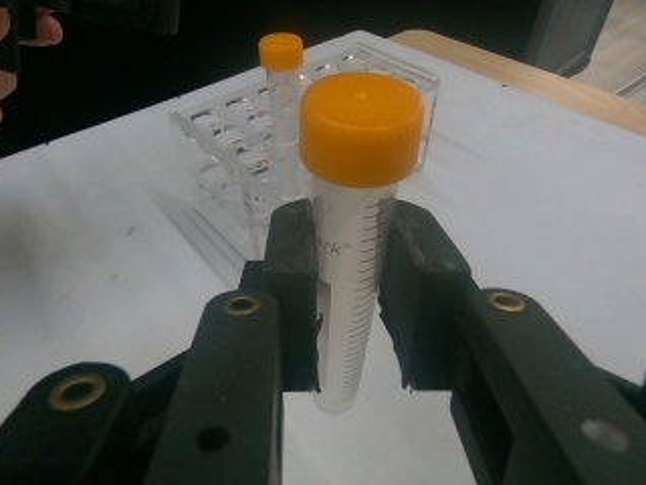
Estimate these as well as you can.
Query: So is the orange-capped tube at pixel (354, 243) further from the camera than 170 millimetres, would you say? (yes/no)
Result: no
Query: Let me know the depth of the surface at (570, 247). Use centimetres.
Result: I'd estimate 27.7 centimetres.
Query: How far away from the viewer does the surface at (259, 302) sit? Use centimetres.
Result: I'd say 7.2 centimetres.
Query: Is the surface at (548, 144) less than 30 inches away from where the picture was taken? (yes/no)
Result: yes
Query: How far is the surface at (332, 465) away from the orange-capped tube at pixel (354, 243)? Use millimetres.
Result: I get 144 millimetres.
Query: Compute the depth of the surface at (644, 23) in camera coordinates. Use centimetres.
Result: Estimated at 241.8 centimetres.
